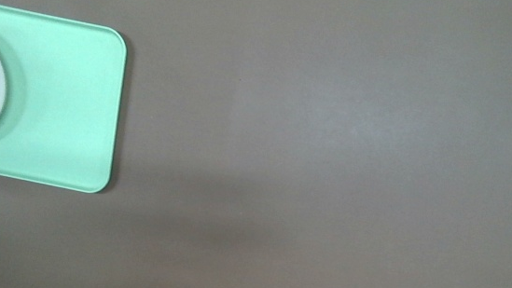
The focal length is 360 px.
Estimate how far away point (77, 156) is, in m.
0.599
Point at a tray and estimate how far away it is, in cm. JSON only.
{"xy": [52, 134], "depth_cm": 59.5}
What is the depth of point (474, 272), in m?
0.601
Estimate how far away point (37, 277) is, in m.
0.637
